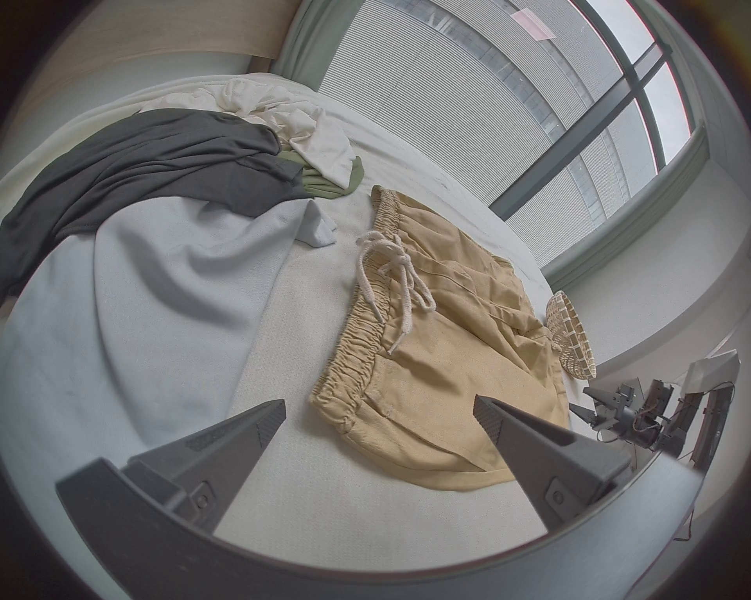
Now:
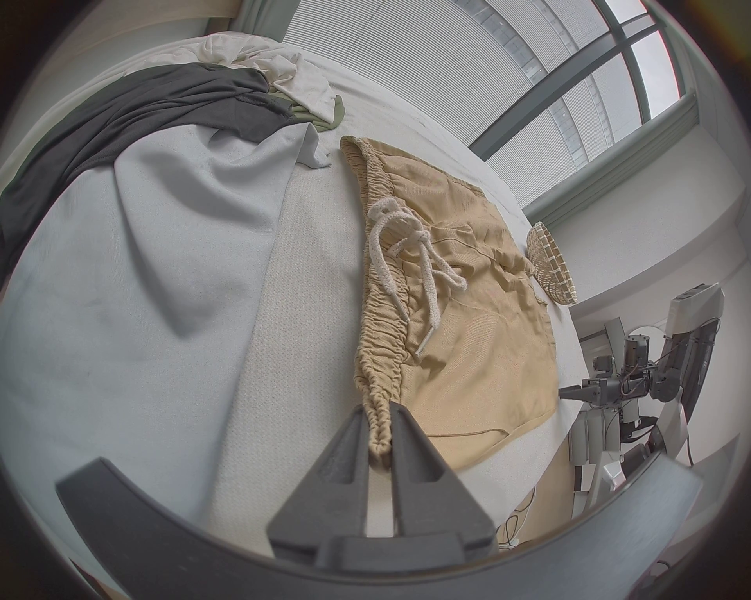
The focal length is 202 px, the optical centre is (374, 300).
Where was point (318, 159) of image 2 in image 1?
[321, 237]
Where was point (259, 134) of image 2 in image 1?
[256, 208]
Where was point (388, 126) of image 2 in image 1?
[408, 190]
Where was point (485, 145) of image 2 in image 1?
[505, 206]
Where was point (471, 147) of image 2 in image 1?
[491, 206]
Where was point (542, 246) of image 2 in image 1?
[562, 319]
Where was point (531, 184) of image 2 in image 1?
[550, 243]
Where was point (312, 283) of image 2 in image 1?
[288, 400]
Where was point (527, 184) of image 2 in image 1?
[546, 244]
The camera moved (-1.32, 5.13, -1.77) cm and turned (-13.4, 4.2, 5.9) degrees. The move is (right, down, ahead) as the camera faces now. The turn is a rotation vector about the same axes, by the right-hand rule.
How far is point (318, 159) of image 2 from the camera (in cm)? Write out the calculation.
Match in image 1: (321, 237)
Lens distortion: too large to triangulate
Estimated depth ~ 17.7 cm
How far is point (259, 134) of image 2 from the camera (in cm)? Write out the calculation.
Match in image 1: (256, 208)
Lens distortion: too large to triangulate
Estimated depth ~ 12.8 cm
